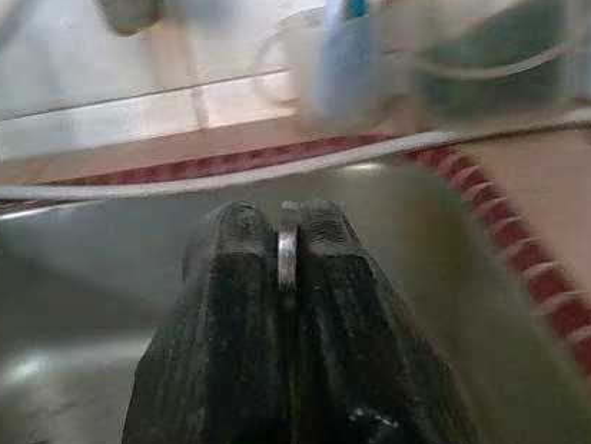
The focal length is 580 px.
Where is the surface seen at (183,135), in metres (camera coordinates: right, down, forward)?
(-0.091, -0.071, 0.462)

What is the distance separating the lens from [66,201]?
400 millimetres

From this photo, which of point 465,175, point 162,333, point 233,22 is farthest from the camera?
point 233,22

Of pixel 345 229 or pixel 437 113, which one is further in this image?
pixel 437 113

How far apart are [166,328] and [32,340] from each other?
1.391ft

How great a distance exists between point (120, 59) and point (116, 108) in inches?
1.58

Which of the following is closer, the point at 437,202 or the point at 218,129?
the point at 437,202

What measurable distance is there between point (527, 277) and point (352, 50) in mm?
192

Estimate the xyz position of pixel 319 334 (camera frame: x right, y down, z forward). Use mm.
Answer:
(3, 13, 67)

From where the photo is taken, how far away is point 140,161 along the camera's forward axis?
0.433m

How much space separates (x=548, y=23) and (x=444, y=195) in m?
0.112

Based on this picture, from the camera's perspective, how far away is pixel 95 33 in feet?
1.390

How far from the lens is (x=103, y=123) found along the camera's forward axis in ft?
1.504

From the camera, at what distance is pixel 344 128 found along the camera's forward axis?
1.331 ft

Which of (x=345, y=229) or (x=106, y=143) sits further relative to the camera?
(x=106, y=143)

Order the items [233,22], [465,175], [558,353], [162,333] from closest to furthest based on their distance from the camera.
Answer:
[162,333] < [558,353] < [465,175] < [233,22]

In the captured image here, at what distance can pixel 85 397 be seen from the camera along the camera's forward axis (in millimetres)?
434

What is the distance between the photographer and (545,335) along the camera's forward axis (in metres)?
0.235

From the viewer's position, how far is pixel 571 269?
25.0cm

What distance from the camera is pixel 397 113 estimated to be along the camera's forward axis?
1.295ft

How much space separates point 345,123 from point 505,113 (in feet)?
0.339

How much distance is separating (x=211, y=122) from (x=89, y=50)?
111 mm

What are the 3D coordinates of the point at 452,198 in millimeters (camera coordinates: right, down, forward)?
(88, -14, 337)
